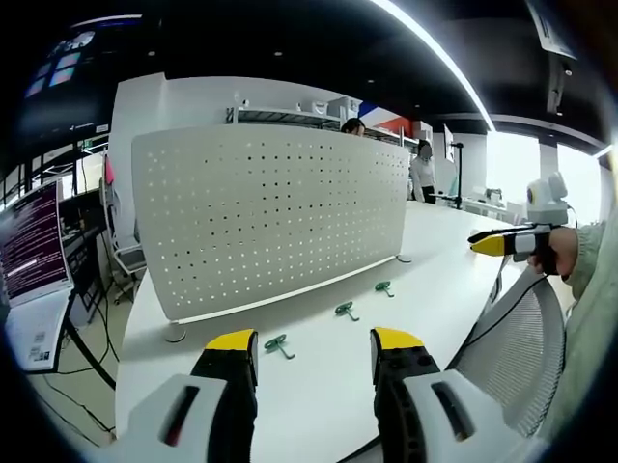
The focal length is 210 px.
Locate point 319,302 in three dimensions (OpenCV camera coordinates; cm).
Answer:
(1.5, 15.0, 44.3)

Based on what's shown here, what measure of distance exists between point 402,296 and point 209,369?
1.554 ft

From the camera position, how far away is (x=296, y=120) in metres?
2.635

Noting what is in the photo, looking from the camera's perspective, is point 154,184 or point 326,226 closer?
point 154,184

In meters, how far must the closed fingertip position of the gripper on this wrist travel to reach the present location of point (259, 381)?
0.216

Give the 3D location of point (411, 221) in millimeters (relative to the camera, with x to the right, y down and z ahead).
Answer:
(615, -88, 1160)

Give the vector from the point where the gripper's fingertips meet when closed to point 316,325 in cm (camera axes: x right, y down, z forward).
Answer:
(1.0, 12.4, 24.6)

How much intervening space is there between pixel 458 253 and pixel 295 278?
0.669 meters

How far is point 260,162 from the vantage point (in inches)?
13.70

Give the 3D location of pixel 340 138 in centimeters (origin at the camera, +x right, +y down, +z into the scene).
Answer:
(6.3, -22.0, 42.4)

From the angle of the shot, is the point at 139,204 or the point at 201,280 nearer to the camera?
the point at 139,204

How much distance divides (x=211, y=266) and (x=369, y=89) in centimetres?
401.3

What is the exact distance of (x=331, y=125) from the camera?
296.3cm

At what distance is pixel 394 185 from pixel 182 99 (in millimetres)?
2877

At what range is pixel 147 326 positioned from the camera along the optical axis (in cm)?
30.0

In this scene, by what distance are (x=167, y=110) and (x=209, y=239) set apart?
2768 mm

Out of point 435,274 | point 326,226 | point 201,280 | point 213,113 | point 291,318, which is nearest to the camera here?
point 201,280

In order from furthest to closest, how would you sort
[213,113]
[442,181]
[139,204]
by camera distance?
1. [442,181]
2. [213,113]
3. [139,204]

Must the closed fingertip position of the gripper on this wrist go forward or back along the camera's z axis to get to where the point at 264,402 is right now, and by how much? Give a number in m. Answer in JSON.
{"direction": "forward", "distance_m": 0.079}

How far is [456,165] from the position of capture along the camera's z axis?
4180 millimetres

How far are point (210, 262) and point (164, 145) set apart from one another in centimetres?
22.9

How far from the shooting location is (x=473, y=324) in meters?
0.308

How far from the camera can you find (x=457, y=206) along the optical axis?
1860 mm

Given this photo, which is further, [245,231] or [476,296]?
[476,296]

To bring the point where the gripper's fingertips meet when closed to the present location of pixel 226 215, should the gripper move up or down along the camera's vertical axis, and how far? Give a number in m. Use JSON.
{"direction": "up", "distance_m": 0.086}

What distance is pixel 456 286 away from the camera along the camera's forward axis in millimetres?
456

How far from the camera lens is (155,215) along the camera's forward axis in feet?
0.888
